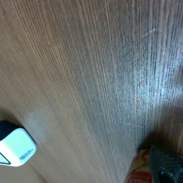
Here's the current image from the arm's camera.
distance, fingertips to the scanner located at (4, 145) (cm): 26.9
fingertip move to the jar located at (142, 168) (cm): 6.3 right, 4.7 down and 2.9 forward
